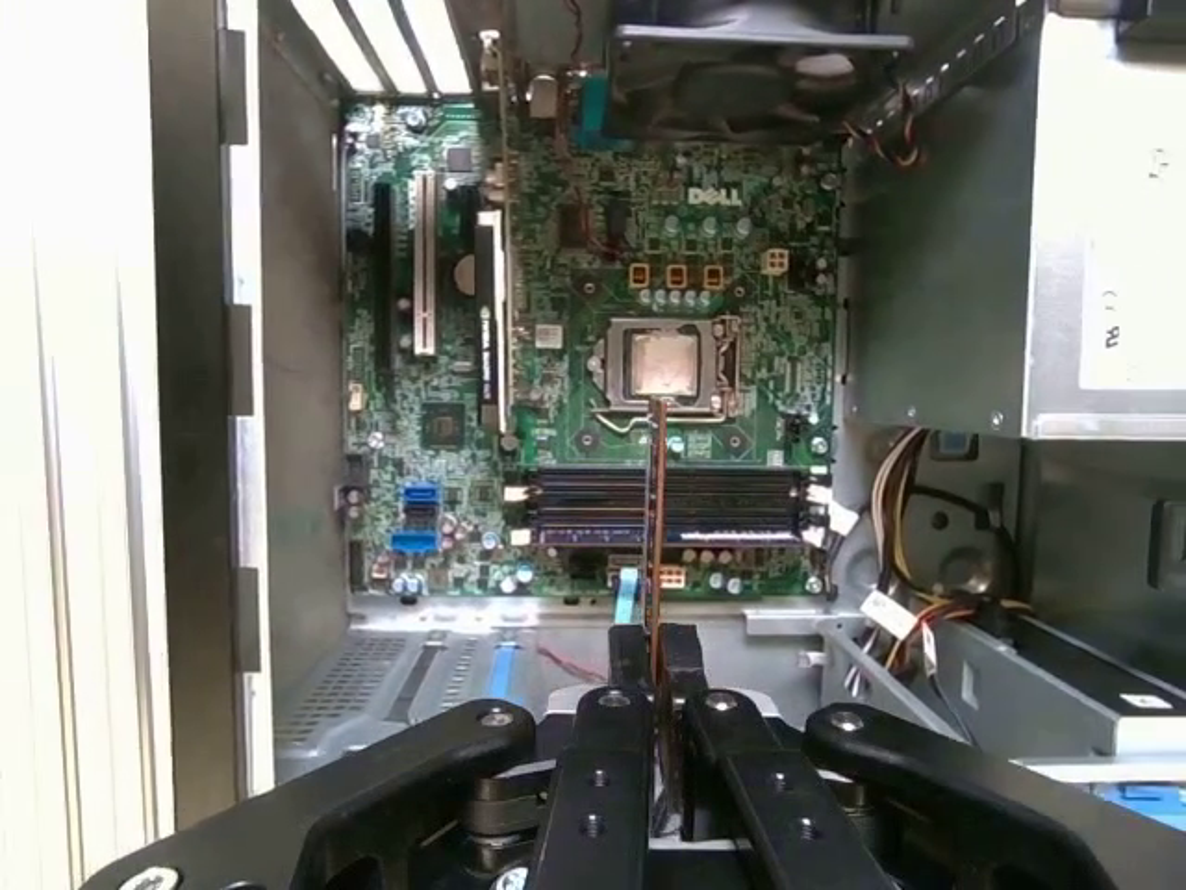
will need to grip the motherboard, how wide is it
I need it in m.
0.245
